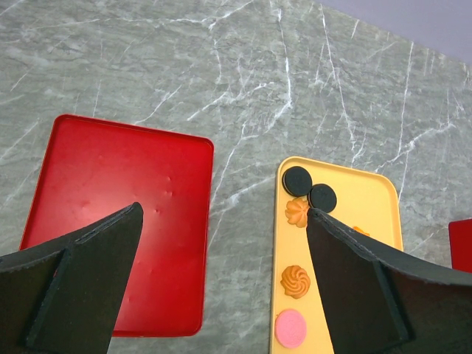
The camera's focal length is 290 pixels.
Suppose the orange-brown cookie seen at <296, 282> were carried across to the other side of the gripper. Would the gripper then be to the right of it, as the camera sees it? yes
Suppose a check flags an error unless the orange-brown cookie sits left of the gripper from the camera's view. Would the check pass? no
Is the yellow tray seen at <367, 200>'s pixel x-coordinate greater than half the image width? yes
